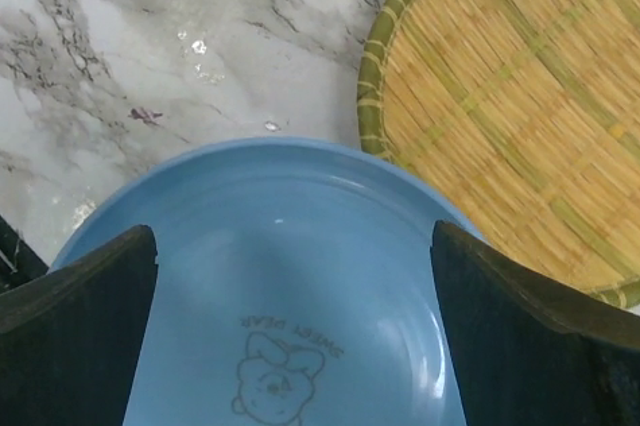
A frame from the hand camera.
Along where the gripper points, the separation between its tips and the woven bamboo plate at pixel (x=550, y=76) is 11.0 cm.
The range from the camera to the blue plate at pixel (x=297, y=370) is 21.8 cm.
To line the gripper up with the woven bamboo plate at pixel (x=550, y=76), it needs to move 11.8 cm to the right.
